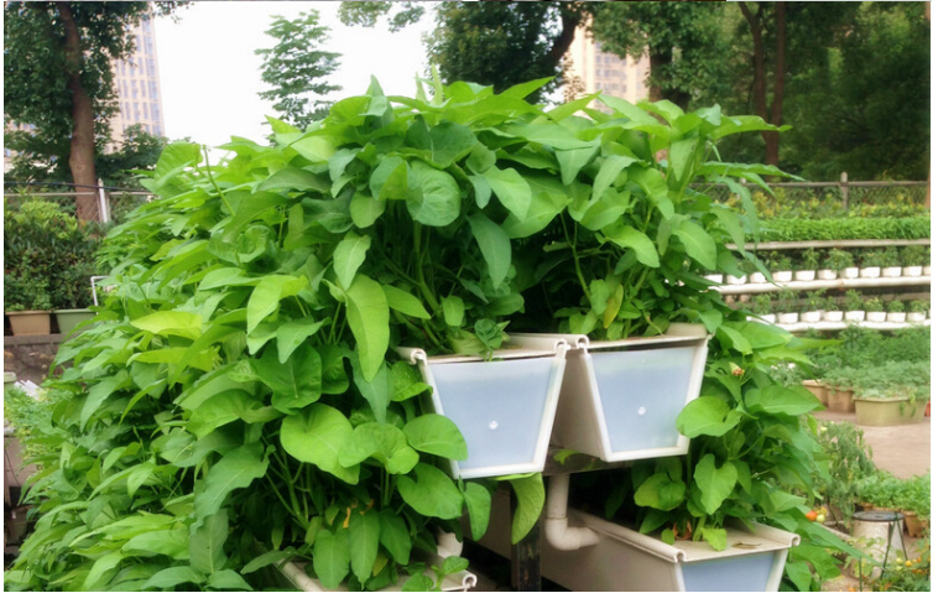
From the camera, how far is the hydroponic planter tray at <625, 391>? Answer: Around 199 centimetres
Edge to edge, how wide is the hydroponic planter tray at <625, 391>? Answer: Around 23 centimetres
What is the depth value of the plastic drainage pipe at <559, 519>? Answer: Around 203 centimetres
